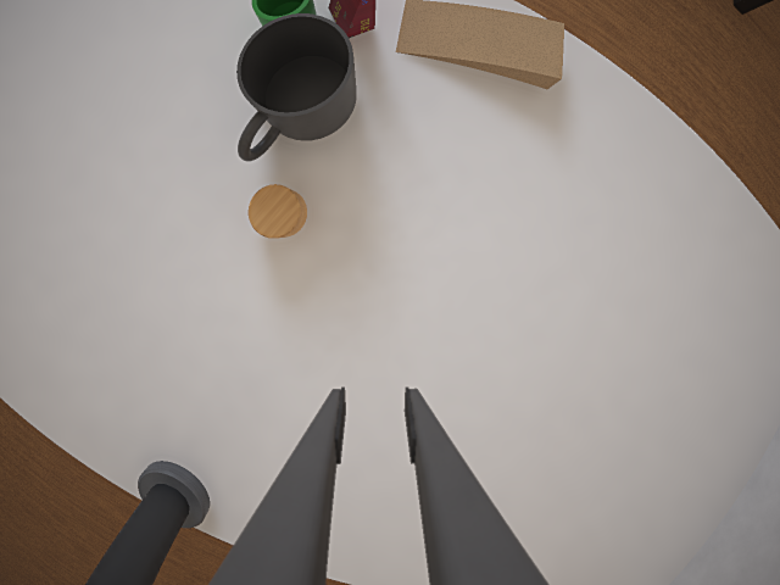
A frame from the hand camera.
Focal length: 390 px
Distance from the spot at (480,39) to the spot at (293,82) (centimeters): 17.4
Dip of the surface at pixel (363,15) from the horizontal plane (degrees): 90
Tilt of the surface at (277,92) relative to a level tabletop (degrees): 0
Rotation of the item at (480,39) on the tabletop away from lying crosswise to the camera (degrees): 9
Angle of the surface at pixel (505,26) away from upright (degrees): 78
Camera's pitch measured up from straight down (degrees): 10
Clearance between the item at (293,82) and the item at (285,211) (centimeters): 2.4
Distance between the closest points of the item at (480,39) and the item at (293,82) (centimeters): 4.6
